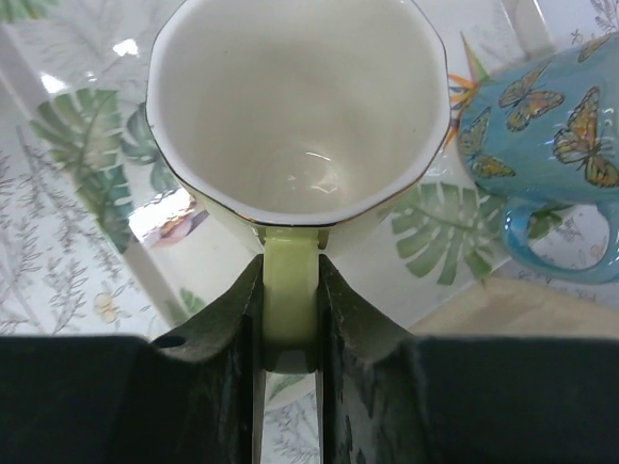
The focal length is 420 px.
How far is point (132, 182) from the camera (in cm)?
24.7
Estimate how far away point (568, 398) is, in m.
0.031
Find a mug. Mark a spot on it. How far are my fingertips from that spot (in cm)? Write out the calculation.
Where the fingertips would meet: pixel (288, 267), depth ≈ 14.9 cm
Mug: pixel (300, 107), depth ≈ 17.0 cm
Ahead = object depth - fingertip depth = 17.0 - 14.9 = 2.1 cm
Right of the fingertips ≈ 0.5 cm
Down from the fingertips ≈ -6.2 cm
Distance = sqrt(ahead^2 + right^2 + down^2) = sqrt(2.1^2 + 0.5^2 + (-6.2)^2) = 6.6 cm
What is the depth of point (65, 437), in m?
0.029
